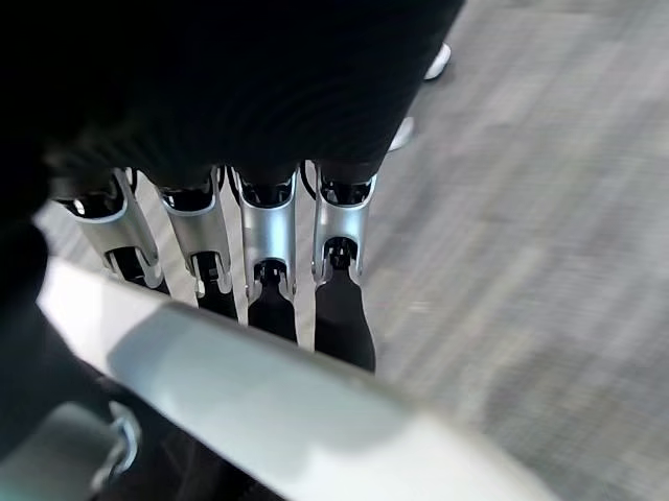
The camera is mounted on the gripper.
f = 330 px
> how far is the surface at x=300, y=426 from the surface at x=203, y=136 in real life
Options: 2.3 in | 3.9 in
2.3 in
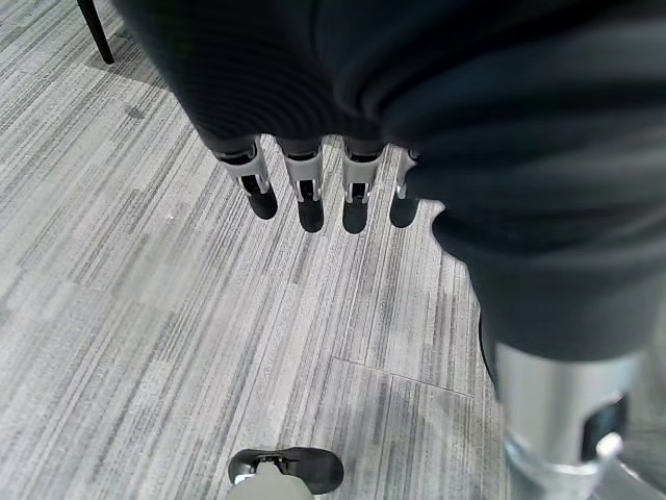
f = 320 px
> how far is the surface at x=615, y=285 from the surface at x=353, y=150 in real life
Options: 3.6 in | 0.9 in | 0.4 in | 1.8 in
3.6 in
